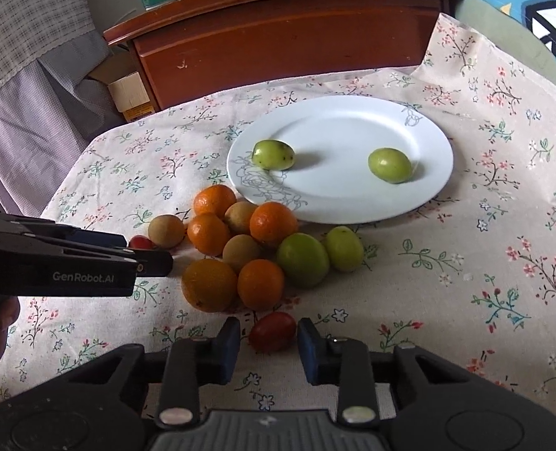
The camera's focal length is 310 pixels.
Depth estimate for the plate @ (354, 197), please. 23.2 centimetres
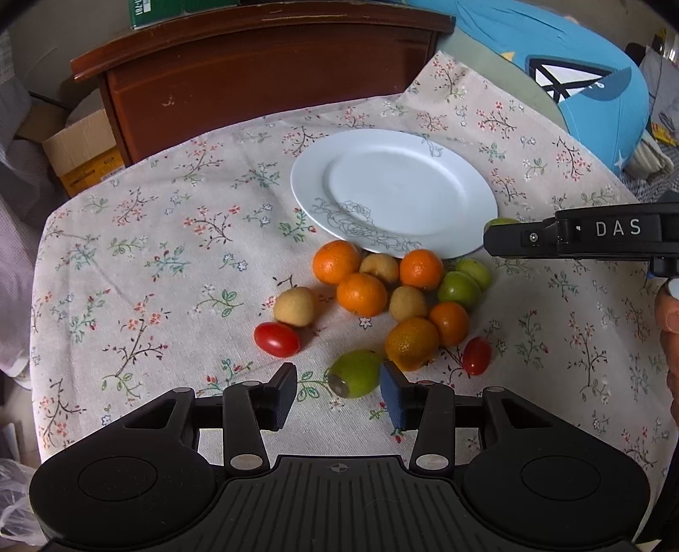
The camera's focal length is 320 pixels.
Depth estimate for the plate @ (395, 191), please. 29.8 centimetres
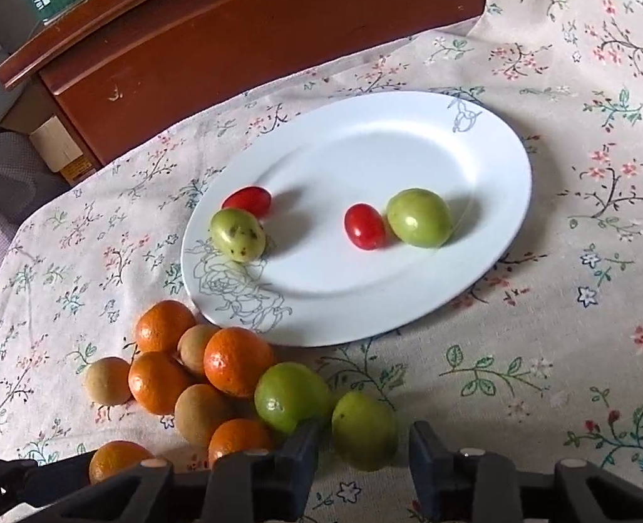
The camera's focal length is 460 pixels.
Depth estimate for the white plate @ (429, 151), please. 27.6 centimetres
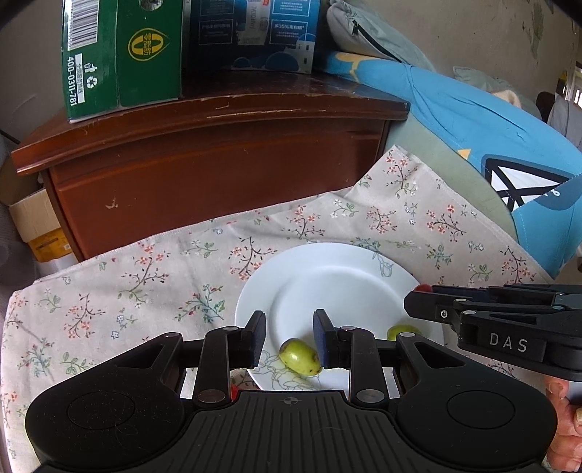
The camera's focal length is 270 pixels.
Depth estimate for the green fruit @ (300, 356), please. 19.9 centimetres
